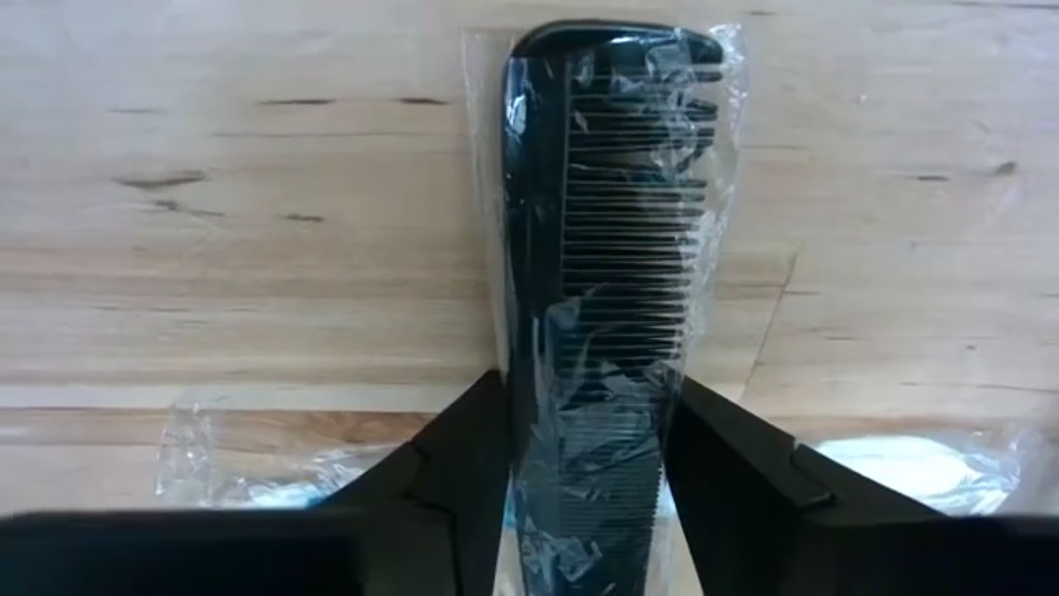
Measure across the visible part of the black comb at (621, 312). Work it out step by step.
Real size ≈ 2.8 cm
Opposite edges: (507, 302), (686, 318)
Apparent size = √((686 - 507)² + (318 - 302)²) = 180 px
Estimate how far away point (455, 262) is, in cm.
8.8
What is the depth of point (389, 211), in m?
0.083
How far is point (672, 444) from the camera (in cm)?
8.9
